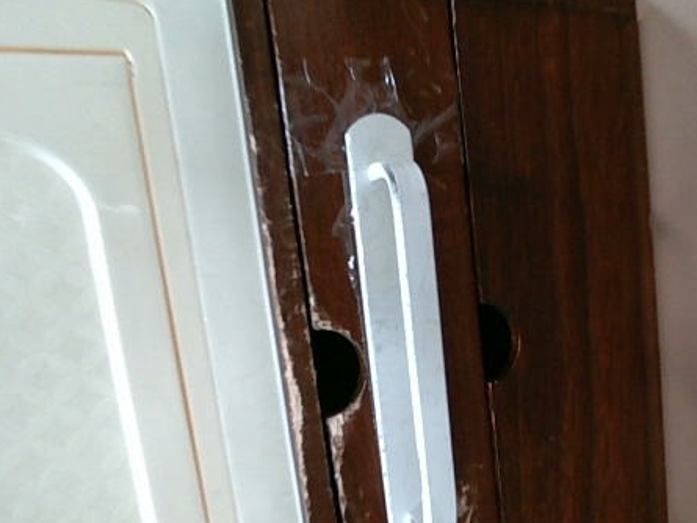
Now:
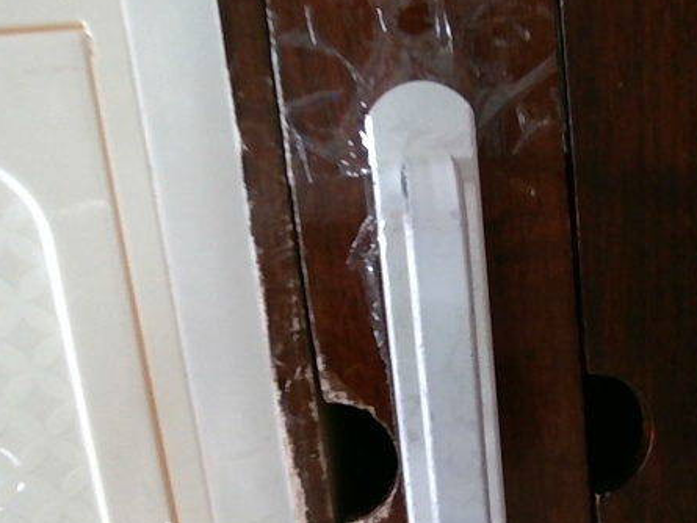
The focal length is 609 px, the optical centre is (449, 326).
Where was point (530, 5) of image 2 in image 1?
[440, 71]
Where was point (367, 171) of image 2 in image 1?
[344, 170]
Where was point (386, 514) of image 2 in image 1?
[357, 407]
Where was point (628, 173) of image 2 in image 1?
[499, 177]
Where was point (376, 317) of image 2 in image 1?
[352, 267]
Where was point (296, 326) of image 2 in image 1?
[295, 275]
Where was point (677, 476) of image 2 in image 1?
[534, 369]
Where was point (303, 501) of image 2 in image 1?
[299, 402]
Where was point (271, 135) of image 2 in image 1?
[277, 143]
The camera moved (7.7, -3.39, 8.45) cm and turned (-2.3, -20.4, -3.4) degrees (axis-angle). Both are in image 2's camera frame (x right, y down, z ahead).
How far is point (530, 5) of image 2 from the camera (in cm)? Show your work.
In image 1: (440, 71)
Lens distortion: small
With the camera's turn undone = (440, 71) rotated by (2.3, 20.4, 3.4) degrees = (685, 30)
Disparity in x = 685 - 530 = 155 px
Pixels from centre = 685 - 449 = 236 px
Depth = (focal length * move right - pixels from centre * move ahead) / disparity = (609 * 7.7 - 236 * 8.45) / 155 = (4689.3 - 1994.2) / 155 = 2695.1 / 155 = 17.4 cm
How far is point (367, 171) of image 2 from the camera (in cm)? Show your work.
In image 1: (344, 170)
Lens distortion: small
With the camera's turn undone = (344, 170) rotated by (2.3, 20.4, 3.4) degrees = (574, 143)
Disparity in x = 574 - 367 = 207 px
Pixels from centre = 574 - 449 = 125 px
Depth = (focal length * move right - pixels from centre * move ahead) / disparity = (609 * 7.7 - 125 * 8.45) / 207 = (4689.3 - 1056.25) / 207 = 3633.05 / 207 = 17.6 cm
